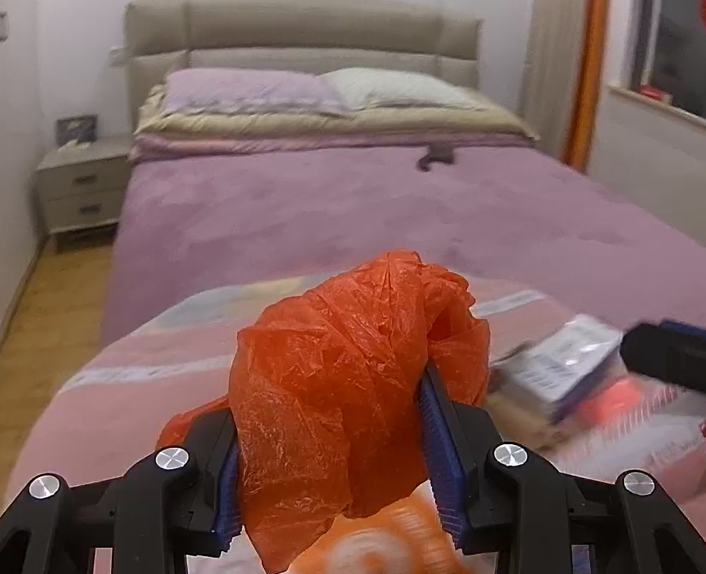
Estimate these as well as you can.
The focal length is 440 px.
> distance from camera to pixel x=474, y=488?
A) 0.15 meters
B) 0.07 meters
B
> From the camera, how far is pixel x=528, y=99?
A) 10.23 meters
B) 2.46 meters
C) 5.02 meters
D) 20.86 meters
B
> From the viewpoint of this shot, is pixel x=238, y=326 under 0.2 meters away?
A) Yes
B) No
B
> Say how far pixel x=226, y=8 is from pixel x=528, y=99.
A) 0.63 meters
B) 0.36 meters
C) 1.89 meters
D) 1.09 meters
C
